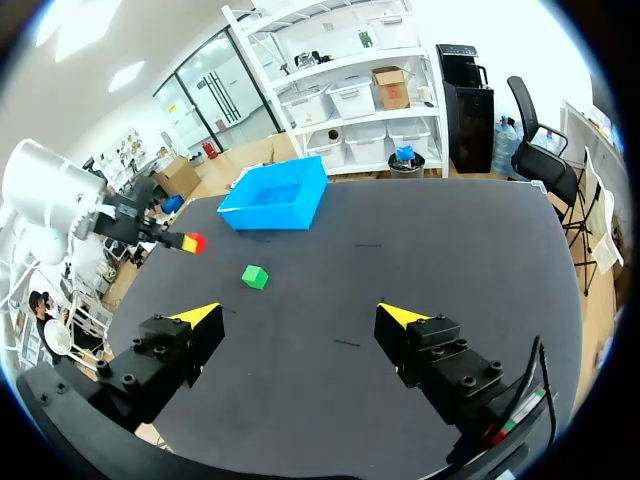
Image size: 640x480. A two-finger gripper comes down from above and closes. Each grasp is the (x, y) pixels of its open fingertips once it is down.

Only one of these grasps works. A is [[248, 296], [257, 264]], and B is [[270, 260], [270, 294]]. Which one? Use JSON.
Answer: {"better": "A", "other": "slips"}

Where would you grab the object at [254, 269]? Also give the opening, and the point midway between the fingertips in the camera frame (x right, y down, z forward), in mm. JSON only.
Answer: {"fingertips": [[257, 297], [259, 263]], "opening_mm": 75, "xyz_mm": [-89, 83, 367]}

